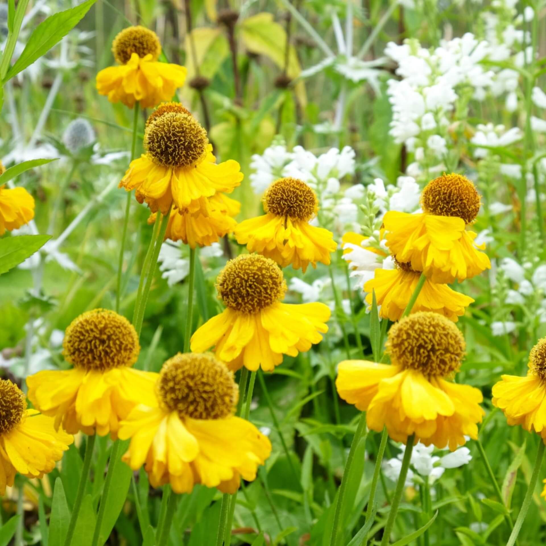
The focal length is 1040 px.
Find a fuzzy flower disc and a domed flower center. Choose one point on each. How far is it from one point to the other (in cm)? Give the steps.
Fuzzy flower disc: pixel (426, 344), depth ≈ 27.4 cm
Domed flower center: pixel (197, 386), depth ≈ 25.4 cm
Gap in the image plane ≈ 5.9 cm
Depth gap = 27.4 − 25.4 = 2.0 cm
Distance = √(gap in the image plane² + depth gap²) = √(5.9² + 2.0²) = 6.2 cm
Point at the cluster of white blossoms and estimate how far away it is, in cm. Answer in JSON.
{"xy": [425, 464], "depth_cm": 39.8}
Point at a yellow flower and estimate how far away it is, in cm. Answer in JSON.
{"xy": [194, 430], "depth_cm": 25.6}
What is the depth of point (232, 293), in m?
0.30
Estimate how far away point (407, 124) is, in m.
0.50
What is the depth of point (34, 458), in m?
0.30
